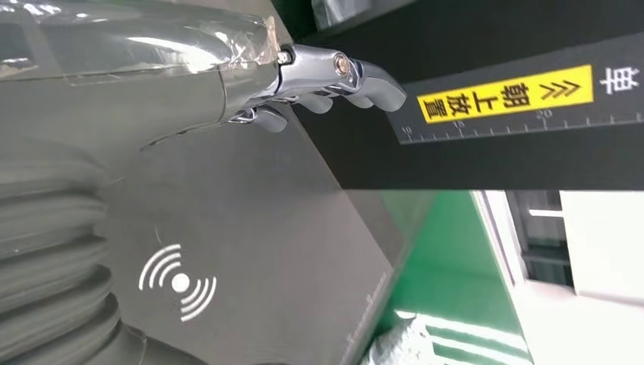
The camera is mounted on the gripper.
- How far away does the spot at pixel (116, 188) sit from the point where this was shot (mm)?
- 198 mm
